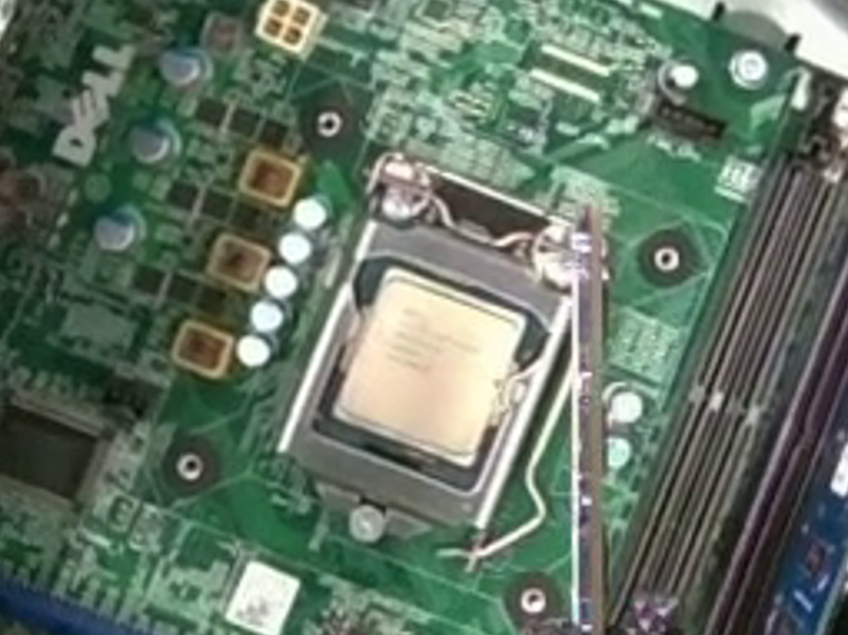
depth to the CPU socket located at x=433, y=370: 266 mm
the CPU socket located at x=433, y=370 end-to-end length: 67 mm
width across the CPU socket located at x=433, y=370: 48 mm
